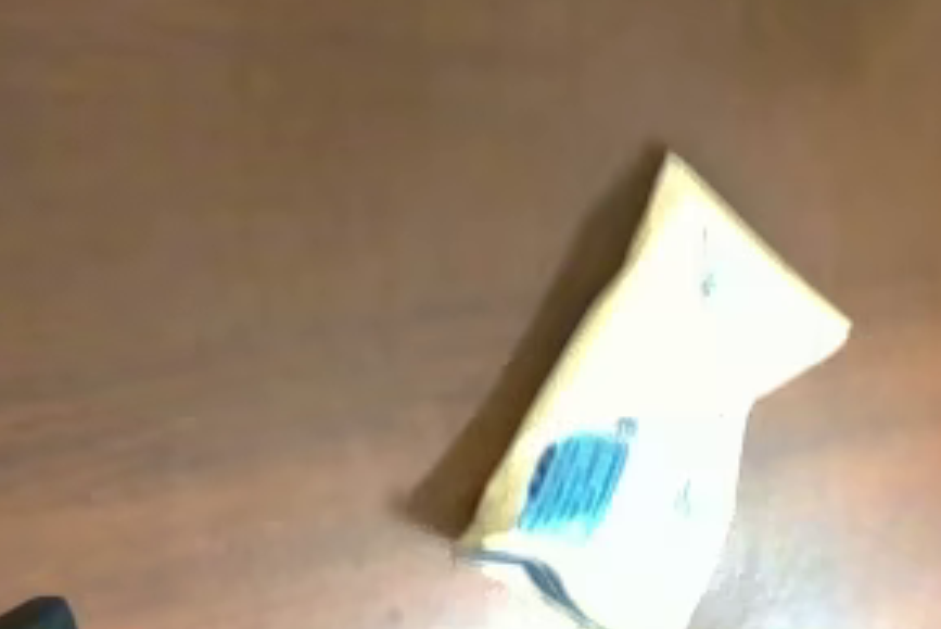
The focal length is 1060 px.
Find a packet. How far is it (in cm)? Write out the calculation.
Pixel: (607, 500)
Opposite edges: (563, 604), (761, 245)
Span in pixels = sqrt((761 - 563)^2 + (604 - 245)^2) = 410 px
Physical span ≈ 20.1 cm
Depth = focal length * physical span / span in pixels = 1060 * 20.1 / 410 = 52.0 cm
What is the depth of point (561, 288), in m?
0.498
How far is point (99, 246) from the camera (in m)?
0.387
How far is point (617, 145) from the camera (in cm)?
51.5
